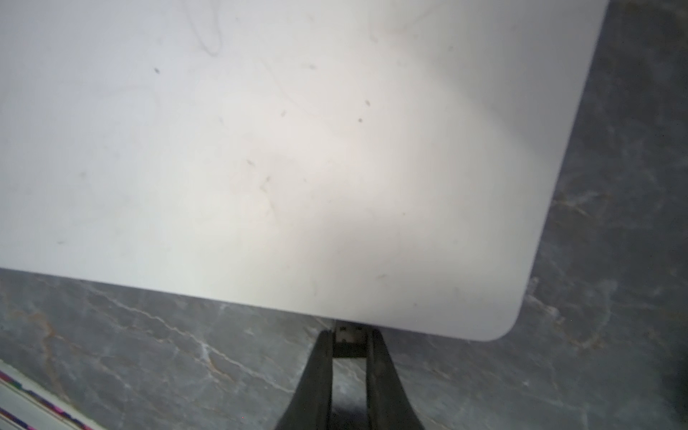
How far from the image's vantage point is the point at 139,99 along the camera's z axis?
78 millimetres

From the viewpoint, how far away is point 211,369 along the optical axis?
113mm

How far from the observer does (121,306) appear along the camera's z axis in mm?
109

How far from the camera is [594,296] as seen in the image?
8.5cm

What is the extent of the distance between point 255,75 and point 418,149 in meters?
0.05

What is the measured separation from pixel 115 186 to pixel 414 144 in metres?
0.11

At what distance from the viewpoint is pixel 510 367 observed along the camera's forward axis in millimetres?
95

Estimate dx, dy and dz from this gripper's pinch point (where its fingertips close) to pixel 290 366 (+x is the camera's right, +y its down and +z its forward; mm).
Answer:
(-25, 14, 12)

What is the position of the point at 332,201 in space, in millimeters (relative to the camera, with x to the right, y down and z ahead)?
(-4, -3, 81)

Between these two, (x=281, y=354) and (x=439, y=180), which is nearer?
(x=439, y=180)

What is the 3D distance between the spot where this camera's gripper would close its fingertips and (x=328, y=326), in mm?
10

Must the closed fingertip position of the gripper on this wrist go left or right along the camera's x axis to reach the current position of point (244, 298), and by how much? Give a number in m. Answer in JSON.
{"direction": "left", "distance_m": 0.039}

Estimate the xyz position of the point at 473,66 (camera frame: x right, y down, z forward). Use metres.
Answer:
(0.037, -0.039, 0.070)

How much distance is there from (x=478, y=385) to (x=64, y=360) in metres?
0.20

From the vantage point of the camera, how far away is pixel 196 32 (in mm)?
71

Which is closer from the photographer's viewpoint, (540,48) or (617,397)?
(540,48)

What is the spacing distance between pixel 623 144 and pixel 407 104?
6.7 centimetres

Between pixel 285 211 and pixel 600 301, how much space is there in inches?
4.51

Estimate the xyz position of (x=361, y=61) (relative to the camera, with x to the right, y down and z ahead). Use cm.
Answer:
(0.5, -4.0, 6.9)

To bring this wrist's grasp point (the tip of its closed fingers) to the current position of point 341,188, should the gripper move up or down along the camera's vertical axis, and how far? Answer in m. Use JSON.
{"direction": "up", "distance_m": 0.057}

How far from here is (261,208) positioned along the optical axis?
0.263ft

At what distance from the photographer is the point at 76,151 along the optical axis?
0.282 feet

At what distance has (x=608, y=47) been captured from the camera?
67 mm

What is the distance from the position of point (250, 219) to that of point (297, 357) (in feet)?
0.20
